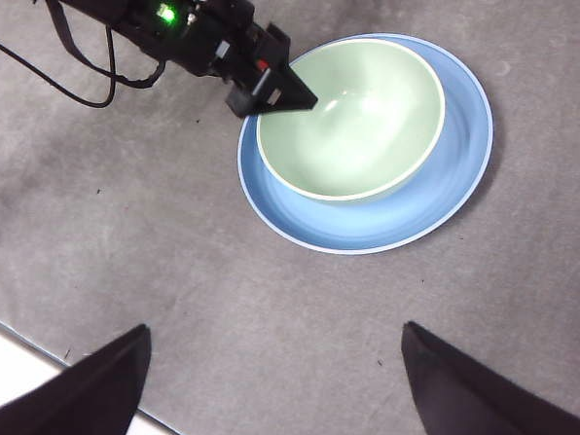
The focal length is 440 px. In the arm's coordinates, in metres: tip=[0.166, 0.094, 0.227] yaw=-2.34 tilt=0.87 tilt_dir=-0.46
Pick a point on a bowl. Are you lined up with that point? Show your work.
Bowl: at (350, 117)
Spot straight below the gripper: (378, 399)
Offset right in the image ≈ -0.001 m
Offset up in the image ≈ 0.231 m
Image right, in the arm's axes = (cos(yaw), sin(yaw)) = (cos(-2.34), sin(-2.34)) = (-0.696, -0.718)
Image up, in the arm's axes = (-sin(yaw), cos(yaw)) = (0.718, -0.696)
Move = offset right × image right + offset up × image up = -0.001 × (-0.696, -0.718) + 0.231 × (0.718, -0.696) = (0.167, -0.160) m
New position = tip + move = (0.166, 0.094) + (0.167, -0.160) = (0.333, -0.066) m
Distance to move = √(0.167² + (-0.160)²) = 0.231 m
Lined up (within 0.02 m)? 0.231 ≥ 0.02, so no
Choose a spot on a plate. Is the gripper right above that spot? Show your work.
Plate: at (384, 219)
Spot straight below the gripper: (378, 399)
Offset right in the image ≈ 0.018 m
Offset up in the image ≈ 0.131 m
Image right, in the arm's axes = (cos(yaw), sin(yaw)) = (cos(-2.34), sin(-2.34)) = (-0.696, -0.718)
Image up, in the arm's axes = (-sin(yaw), cos(yaw)) = (0.718, -0.696)
Move = offset right × image right + offset up × image up = 0.018 × (-0.696, -0.718) + 0.131 × (0.718, -0.696) = (0.082, -0.104) m
New position = tip + move = (0.166, 0.094) + (0.082, -0.104) = (0.248, -0.010) m
Distance to move = √(0.082² + (-0.104)²) = 0.132 m
Lined up (within 0.02 m)? 0.132 ≥ 0.02, so no
